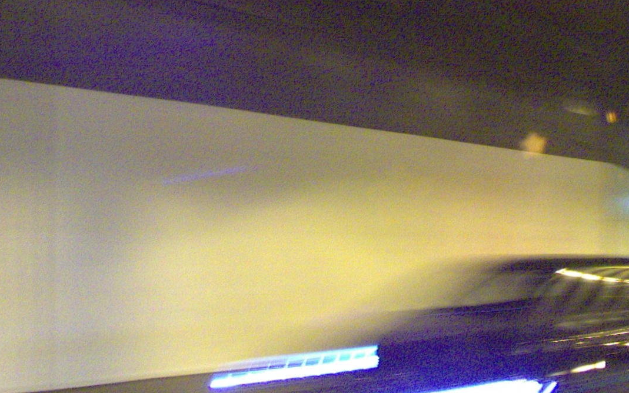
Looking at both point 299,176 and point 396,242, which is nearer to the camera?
point 299,176

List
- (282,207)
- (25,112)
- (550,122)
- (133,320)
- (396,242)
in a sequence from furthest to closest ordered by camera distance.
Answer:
(550,122), (396,242), (282,207), (133,320), (25,112)

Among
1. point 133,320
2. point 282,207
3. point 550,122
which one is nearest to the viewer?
point 133,320

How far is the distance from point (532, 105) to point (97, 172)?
6.87 metres

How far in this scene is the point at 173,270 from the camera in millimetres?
5914

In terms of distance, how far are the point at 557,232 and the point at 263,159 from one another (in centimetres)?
551

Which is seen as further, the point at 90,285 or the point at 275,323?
the point at 275,323

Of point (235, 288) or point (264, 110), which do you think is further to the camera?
point (264, 110)

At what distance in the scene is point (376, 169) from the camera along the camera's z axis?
7510 mm

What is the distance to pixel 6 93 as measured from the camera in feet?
16.8

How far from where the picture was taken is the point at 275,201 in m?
6.64

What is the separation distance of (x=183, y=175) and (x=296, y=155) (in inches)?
56.7

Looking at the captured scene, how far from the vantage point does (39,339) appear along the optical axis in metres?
5.14

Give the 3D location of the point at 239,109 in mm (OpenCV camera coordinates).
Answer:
(-830, -921, 6450)

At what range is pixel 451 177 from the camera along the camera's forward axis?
27.0 ft

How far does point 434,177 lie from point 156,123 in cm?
399

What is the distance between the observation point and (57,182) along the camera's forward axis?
533cm

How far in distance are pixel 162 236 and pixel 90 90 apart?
5.01 ft

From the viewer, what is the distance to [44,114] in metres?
5.29

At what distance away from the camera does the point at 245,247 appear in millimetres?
6359

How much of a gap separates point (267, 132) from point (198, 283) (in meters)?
1.84

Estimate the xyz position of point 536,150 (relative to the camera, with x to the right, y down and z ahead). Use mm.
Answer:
(3476, -684, 9344)

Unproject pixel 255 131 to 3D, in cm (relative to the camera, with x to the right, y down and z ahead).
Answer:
(-67, -69, 654)
